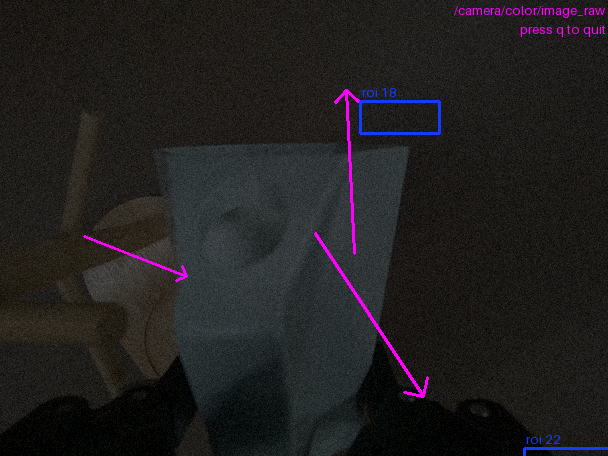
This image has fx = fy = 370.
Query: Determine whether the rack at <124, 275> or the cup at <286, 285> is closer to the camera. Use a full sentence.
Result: Of the rack at <124, 275> and the cup at <286, 285>, the camera is closer to the cup.
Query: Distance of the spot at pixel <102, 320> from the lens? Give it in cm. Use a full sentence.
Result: Looking through the camera, the spot at pixel <102, 320> is about 8.1 cm away.
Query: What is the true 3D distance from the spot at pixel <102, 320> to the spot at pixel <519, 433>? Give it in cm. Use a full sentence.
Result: Going straight from the spot at pixel <102, 320> to the spot at pixel <519, 433> covers 10.6 cm.
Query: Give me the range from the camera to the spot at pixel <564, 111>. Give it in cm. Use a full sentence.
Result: The camera sees the spot at pixel <564, 111> at a depth of 39.7 cm.
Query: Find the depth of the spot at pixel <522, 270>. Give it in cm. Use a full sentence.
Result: The spot at pixel <522, 270> appears at a camera distance of 40.5 cm.
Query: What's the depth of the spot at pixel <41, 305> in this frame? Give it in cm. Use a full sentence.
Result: From the viewpoint of this photo, the spot at pixel <41, 305> is 8.5 cm away.
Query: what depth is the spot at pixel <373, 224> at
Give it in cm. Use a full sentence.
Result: The camera is separated from the spot at pixel <373, 224> by 11.6 cm.
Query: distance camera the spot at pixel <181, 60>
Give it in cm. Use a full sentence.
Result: The z-distance from the camera to the spot at pixel <181, 60> is 34.4 cm.
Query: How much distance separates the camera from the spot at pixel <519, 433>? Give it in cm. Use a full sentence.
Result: From where the picture was taken, the spot at pixel <519, 433> is about 9.4 cm away.
